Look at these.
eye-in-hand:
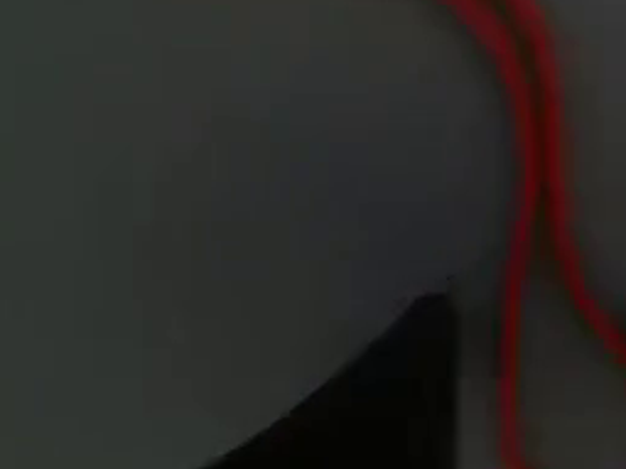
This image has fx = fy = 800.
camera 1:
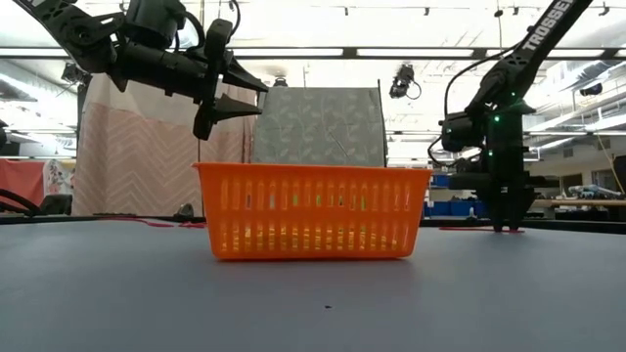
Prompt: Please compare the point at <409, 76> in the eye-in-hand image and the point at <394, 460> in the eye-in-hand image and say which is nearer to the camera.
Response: the point at <394, 460> in the eye-in-hand image

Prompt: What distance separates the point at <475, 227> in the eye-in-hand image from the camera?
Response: about 10.2 cm

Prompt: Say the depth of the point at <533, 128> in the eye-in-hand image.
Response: about 9.6 cm

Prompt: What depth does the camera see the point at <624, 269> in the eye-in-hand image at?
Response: about 10.0 cm

